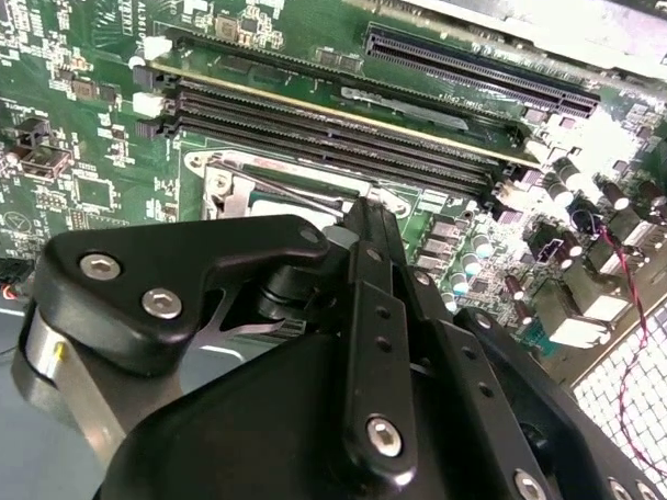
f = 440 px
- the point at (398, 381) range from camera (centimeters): 7.6
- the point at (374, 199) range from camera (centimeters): 19.8
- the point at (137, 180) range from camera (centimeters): 19.9
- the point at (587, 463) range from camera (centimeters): 8.4
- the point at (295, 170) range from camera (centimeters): 19.2
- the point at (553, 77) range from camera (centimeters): 16.4
